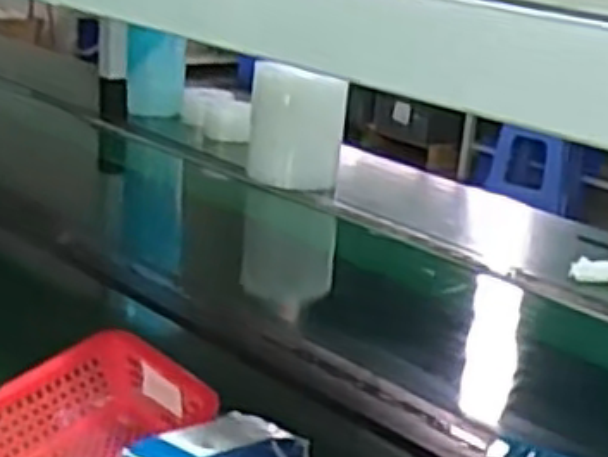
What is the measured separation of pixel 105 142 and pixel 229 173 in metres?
0.326

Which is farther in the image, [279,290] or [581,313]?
[279,290]

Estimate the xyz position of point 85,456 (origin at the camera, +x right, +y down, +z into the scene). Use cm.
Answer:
(-18.0, 19.0, 88.8)

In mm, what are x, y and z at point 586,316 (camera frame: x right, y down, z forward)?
(438, 136, 1573)

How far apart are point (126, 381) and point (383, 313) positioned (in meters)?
1.247

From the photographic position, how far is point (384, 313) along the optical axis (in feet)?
6.912

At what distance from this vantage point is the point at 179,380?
844mm

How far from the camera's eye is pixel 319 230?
79.32 inches

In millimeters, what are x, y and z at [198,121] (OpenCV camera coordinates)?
(-220, -226, 2294)

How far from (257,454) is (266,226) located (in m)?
1.281

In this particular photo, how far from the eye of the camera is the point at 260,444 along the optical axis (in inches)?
29.30

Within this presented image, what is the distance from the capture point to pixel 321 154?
1.919 meters

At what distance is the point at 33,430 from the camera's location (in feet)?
2.837

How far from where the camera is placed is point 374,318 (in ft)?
6.995

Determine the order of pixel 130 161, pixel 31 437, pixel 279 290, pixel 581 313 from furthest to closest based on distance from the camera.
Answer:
pixel 130 161, pixel 279 290, pixel 581 313, pixel 31 437

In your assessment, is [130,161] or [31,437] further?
[130,161]

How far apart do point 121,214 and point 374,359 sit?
709mm

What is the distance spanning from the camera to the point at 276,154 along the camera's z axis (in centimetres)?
188.7

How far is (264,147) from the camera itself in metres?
1.901

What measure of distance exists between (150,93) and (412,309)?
2.475ft

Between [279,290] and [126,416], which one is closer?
[126,416]

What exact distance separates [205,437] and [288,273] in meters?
1.304

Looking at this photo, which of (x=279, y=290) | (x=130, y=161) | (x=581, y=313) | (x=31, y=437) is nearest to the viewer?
(x=31, y=437)
